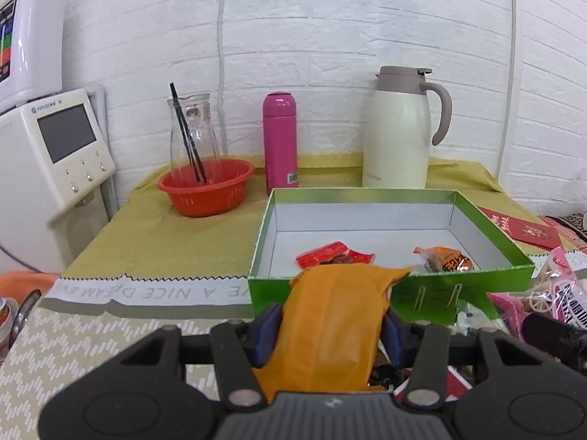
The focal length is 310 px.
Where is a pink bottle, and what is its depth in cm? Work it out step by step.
Position in the image: (280, 140)
Edge pixels: (263, 142), (297, 141)
Apparent size = sqrt((297 - 263)**2 + (142 - 141)**2) = 34 px
Physical size ~ 6.3 cm
Distance = focal length * physical size / apparent size = 310 * 6.3 / 34 = 57.4 cm
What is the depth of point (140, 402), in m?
0.048
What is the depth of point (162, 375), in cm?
5.8
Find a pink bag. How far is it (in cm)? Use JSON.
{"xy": [559, 295], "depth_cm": 14.0}
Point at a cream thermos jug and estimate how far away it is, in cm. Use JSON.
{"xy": [402, 131], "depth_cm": 52.5}
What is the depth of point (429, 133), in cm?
54.0
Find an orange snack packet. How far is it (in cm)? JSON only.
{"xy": [335, 323], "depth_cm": 11.9}
